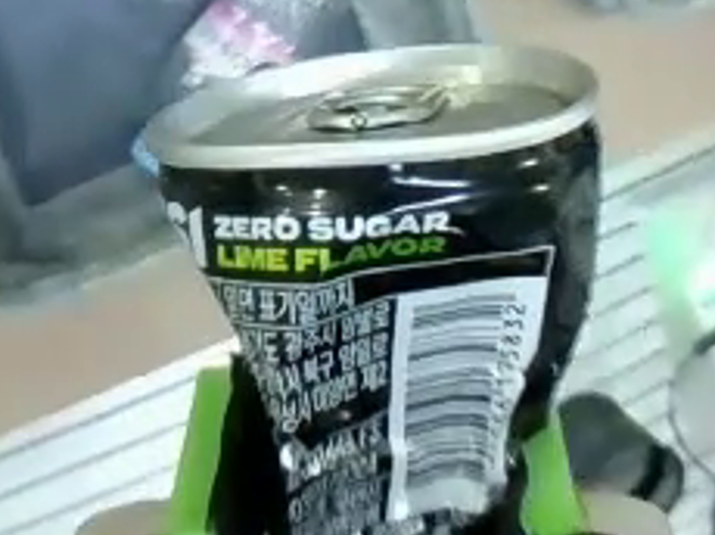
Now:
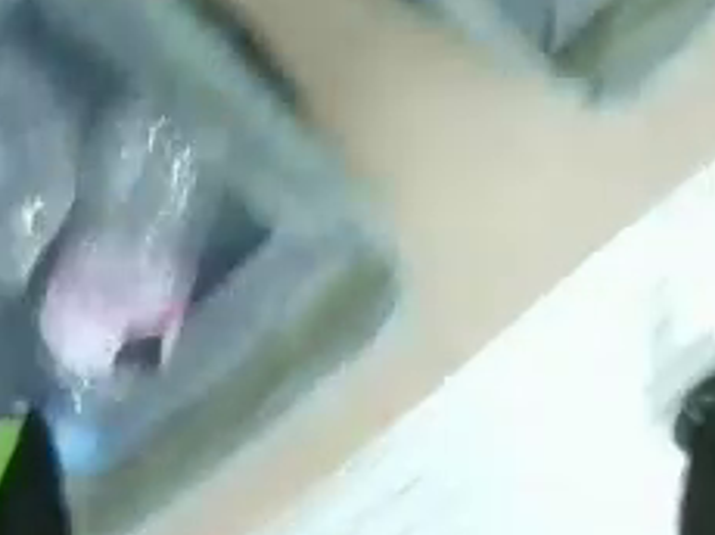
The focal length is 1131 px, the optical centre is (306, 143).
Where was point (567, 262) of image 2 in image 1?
hidden
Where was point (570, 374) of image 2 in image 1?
hidden
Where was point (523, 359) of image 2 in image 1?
hidden
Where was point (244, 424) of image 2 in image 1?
hidden
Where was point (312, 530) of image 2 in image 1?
hidden
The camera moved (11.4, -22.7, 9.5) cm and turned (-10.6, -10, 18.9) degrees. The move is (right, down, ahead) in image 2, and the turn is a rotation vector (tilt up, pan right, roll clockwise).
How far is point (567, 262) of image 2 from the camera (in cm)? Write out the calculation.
Same point in image 1: hidden, so can't triangulate
Depth ≈ 52.9 cm
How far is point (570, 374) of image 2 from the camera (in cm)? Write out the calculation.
Same point in image 1: hidden, so can't triangulate
Depth ≈ 72.4 cm
